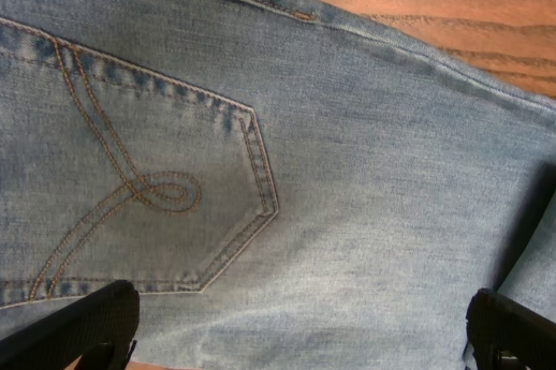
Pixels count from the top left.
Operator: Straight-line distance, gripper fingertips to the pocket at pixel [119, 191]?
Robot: 14 cm.
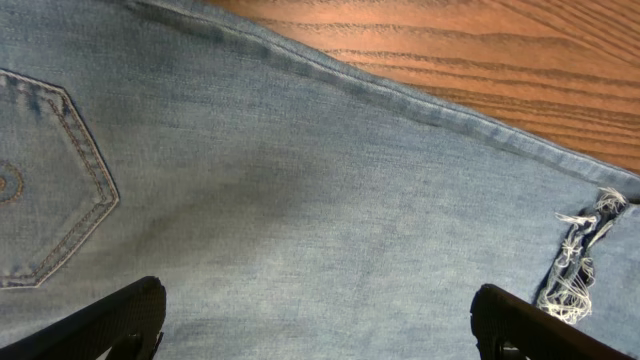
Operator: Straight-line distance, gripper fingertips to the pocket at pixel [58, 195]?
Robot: 17 cm.
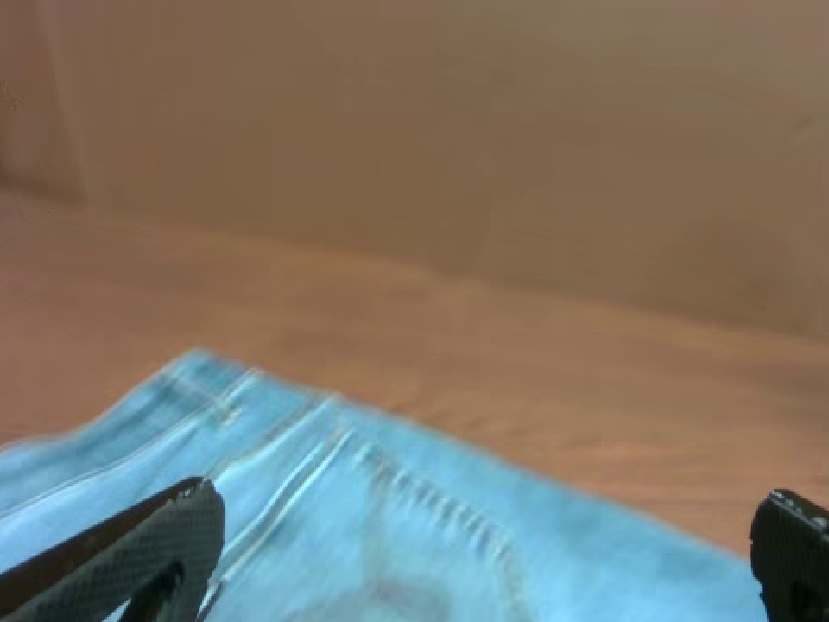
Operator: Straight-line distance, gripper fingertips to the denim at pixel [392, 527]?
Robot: 22 cm.
